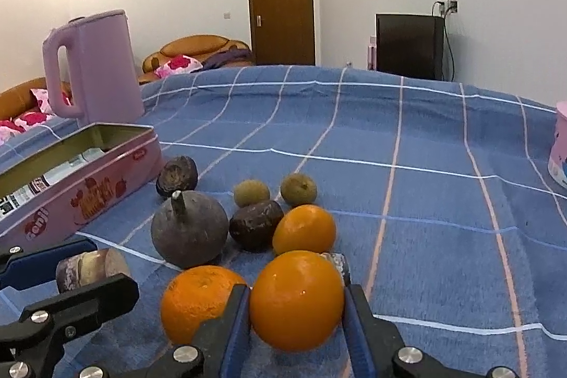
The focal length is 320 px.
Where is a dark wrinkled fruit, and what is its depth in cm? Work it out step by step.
Pixel: (254, 224)
Opposite edges: (244, 248), (264, 200)
Span in pixels = sqrt((264 - 244)^2 + (248 - 200)^2) = 52 px
Actual span: about 3.4 cm
Distance from the camera = focal length * actual span / span in pixels = 320 * 3.4 / 52 = 20.9 cm
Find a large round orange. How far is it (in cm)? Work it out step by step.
Pixel: (297, 292)
Opposite edges: (296, 250), (296, 351)
Span in pixels = 351 - 250 = 101 px
Actual span: about 3.7 cm
Distance from the camera = focal length * actual span / span in pixels = 320 * 3.7 / 101 = 11.7 cm
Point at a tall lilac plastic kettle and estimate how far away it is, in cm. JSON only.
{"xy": [97, 42], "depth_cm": 41.4}
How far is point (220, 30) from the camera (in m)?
3.75
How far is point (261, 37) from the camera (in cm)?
390.9
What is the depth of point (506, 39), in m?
1.00
